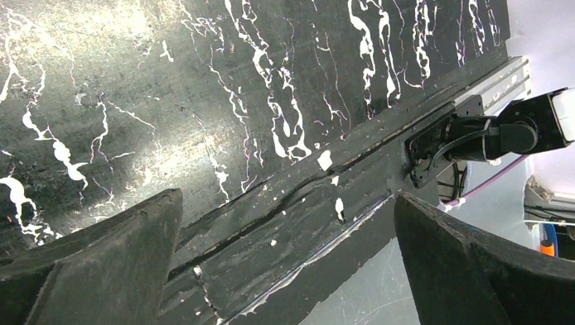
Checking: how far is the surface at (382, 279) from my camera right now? The camera sees the surface at (382, 279) at a depth of 0.450 metres.
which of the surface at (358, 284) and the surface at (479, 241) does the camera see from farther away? Comparing how far the surface at (358, 284) and the surface at (479, 241) are from the camera, the farther is the surface at (358, 284).
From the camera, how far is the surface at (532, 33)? The camera depth at the surface at (532, 33) is 0.620 metres.
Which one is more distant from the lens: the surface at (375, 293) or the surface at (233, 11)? Of the pair the surface at (375, 293) and the surface at (233, 11), the one farther out is the surface at (375, 293).
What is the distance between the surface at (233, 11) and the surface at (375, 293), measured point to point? As the crow flies, the surface at (233, 11) to the surface at (375, 293) is 0.360 metres.
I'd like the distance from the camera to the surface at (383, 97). The surface at (383, 97) has a depth from the camera of 0.423 metres.
